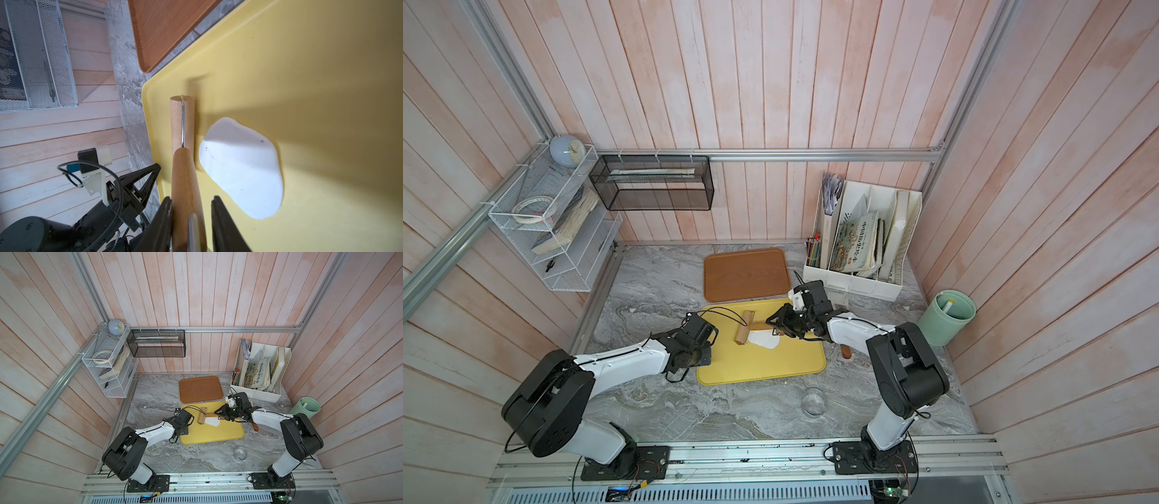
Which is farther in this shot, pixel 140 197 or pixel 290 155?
pixel 140 197

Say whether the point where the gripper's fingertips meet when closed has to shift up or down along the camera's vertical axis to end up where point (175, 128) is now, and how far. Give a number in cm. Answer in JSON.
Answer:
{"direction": "up", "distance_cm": 4.6}

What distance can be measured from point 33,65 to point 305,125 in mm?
712

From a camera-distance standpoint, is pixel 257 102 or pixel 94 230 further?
pixel 94 230

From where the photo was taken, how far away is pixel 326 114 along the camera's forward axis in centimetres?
8.9

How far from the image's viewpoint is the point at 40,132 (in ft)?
1.684

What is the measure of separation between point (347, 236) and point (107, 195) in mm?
288

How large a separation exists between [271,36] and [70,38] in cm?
70.9

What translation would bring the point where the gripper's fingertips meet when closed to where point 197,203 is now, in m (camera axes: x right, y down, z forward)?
(0.002, -0.006, -0.011)

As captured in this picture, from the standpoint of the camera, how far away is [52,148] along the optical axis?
21.21 inches

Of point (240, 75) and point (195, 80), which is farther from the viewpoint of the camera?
point (195, 80)

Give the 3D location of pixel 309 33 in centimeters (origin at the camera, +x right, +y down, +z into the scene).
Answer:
(7.4, -5.3, 8.9)

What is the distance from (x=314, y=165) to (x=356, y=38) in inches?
2.86

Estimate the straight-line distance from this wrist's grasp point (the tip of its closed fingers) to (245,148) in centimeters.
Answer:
7.1

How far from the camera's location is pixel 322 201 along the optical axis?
0.321 feet

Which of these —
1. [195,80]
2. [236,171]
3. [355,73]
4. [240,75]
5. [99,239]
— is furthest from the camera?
[99,239]

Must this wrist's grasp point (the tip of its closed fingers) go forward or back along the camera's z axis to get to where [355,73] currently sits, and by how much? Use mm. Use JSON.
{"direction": "back", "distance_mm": 18}

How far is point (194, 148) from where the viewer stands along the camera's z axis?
0.205 metres

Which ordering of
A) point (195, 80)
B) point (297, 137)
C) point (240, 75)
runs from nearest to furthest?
point (297, 137) → point (240, 75) → point (195, 80)

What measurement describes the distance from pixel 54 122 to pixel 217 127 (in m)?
0.667

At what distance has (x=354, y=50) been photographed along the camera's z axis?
2.98 inches

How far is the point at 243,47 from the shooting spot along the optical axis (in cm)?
12.4

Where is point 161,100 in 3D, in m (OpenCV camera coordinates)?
(-0.059, -0.041, 0.263)

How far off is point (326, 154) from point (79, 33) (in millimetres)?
771

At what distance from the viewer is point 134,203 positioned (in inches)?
9.57

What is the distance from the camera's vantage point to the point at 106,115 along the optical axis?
0.630 metres

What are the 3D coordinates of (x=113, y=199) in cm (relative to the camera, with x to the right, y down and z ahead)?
(-13.3, 11.7, 23.5)
